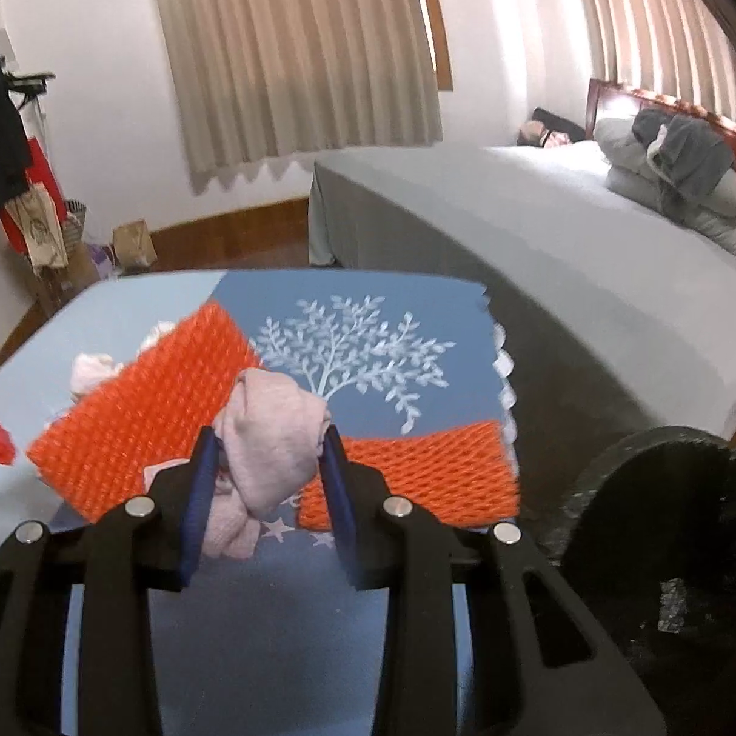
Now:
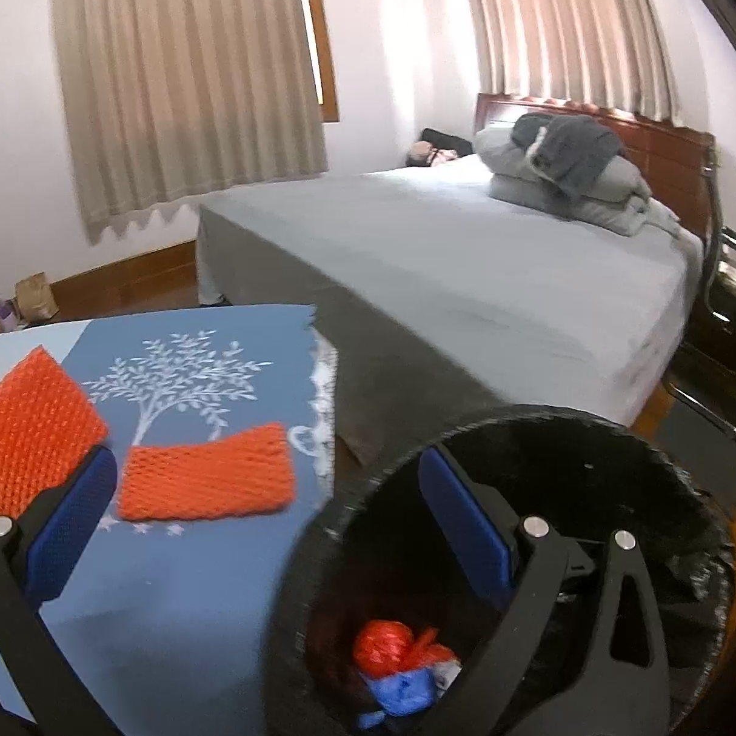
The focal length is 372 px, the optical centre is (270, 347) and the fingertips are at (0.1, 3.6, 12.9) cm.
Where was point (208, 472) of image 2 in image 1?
[417, 475]
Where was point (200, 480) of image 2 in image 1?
[408, 484]
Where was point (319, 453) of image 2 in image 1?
[512, 454]
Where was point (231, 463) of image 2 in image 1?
[445, 466]
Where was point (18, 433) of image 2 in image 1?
[183, 409]
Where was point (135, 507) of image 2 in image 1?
[319, 512]
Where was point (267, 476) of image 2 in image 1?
[490, 486]
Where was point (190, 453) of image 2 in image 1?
[389, 449]
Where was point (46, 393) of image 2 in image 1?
[221, 362]
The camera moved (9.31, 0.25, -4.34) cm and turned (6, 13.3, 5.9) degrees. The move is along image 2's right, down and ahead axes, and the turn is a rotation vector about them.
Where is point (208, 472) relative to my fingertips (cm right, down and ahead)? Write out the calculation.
Same point in image 1: (417, 475)
Lens distortion: too large to triangulate
Estimated depth ≈ 25.3 cm
Right of the camera ≈ -4.5 cm
Down from the camera ≈ 8.9 cm
Offset = (right, down, depth) − fingertips = (-4.5, 8.9, 25.3) − (0.1, 3.6, 12.9) = (-4.6, 5.3, 12.4) cm
Would the fingertips close on that exact spot? no
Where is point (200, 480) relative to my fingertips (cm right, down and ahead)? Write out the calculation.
Same point in image 1: (408, 484)
Lens distortion: too large to triangulate
Estimated depth ≈ 24.9 cm
Right of the camera ≈ -5.0 cm
Down from the camera ≈ 9.4 cm
Offset = (right, down, depth) − fingertips = (-5.0, 9.4, 24.9) − (0.1, 3.6, 12.9) = (-5.1, 5.8, 12.0) cm
Would the fingertips close on that exact spot? no
